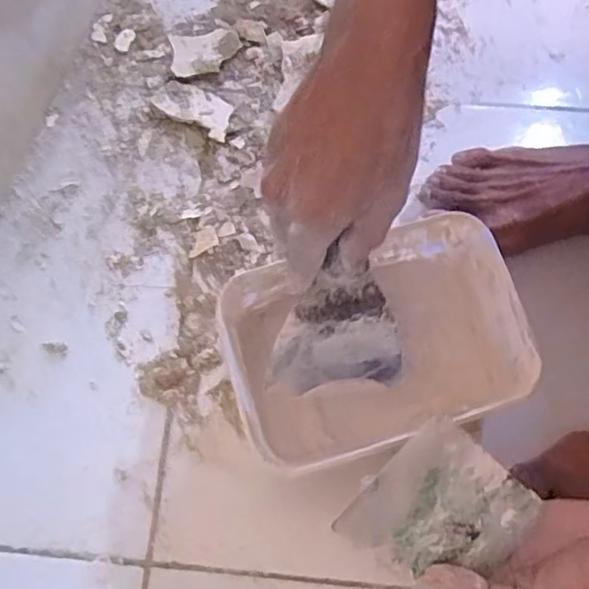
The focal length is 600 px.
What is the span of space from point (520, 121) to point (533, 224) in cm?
13.7

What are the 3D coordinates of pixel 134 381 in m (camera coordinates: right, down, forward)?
(-0.126, 0.068, 0.469)

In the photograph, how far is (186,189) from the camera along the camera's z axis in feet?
1.70

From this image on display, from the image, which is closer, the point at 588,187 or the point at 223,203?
the point at 588,187

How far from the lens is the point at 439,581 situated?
310 millimetres

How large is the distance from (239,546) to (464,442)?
0.21 meters

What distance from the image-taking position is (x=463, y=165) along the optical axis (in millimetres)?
493

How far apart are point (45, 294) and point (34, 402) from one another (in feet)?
0.29

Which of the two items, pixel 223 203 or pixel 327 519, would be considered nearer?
pixel 327 519

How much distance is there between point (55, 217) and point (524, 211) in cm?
38.6

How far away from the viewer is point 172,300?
1.600ft

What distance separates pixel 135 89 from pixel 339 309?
315 mm

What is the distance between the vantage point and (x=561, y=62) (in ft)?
1.78

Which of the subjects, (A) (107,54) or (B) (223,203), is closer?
(B) (223,203)

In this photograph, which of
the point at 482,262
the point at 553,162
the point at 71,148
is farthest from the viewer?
the point at 71,148

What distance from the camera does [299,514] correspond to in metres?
0.43

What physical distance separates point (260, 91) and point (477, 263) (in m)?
0.26

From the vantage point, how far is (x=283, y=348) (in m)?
0.39

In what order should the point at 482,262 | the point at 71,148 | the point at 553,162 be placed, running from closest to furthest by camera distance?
the point at 482,262 → the point at 553,162 → the point at 71,148

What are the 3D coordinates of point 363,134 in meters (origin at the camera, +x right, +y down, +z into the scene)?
(0.031, -0.072, 0.267)

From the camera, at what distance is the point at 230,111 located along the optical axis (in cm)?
53.3

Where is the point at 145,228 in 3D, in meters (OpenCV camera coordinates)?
(-0.126, -0.056, 0.508)

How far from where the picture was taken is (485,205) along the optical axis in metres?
0.47
